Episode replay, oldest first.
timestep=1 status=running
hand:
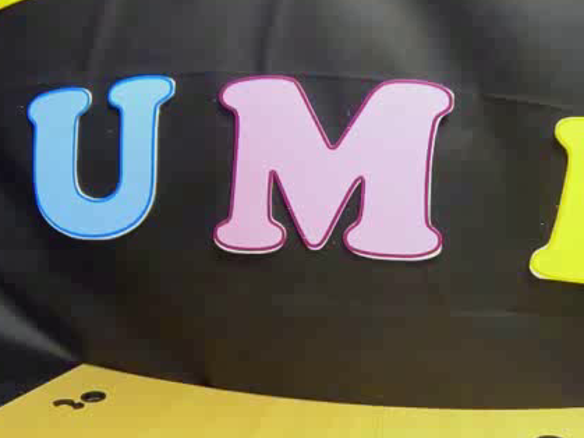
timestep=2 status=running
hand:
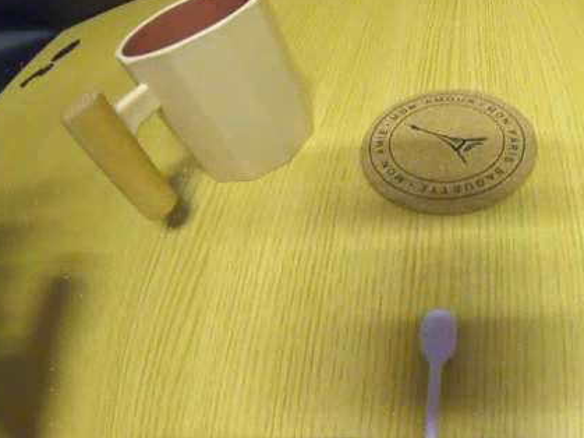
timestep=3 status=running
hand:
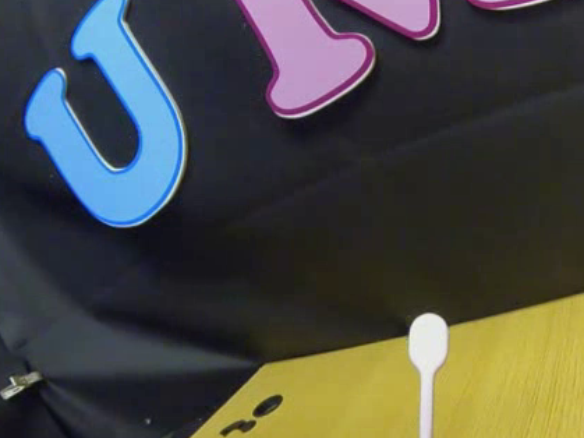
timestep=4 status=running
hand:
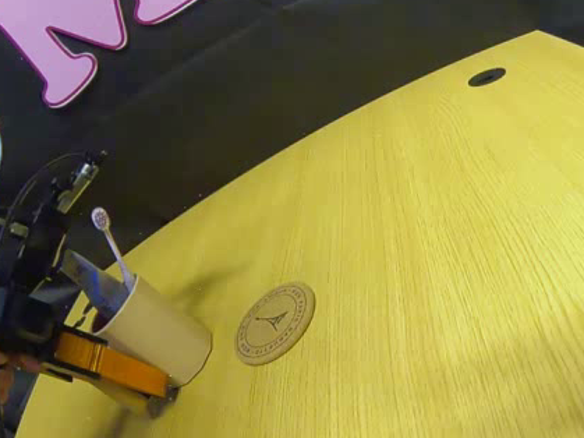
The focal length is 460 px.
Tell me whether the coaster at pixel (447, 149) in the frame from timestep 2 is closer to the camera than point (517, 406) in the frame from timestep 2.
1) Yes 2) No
2) No
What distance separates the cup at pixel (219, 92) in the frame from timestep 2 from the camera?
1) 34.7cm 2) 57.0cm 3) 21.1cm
3) 21.1cm
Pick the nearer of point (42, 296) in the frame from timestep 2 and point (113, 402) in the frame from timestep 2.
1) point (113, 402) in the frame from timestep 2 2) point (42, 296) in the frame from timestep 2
1) point (113, 402) in the frame from timestep 2
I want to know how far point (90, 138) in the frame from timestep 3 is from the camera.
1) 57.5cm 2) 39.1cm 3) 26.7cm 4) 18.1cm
1) 57.5cm
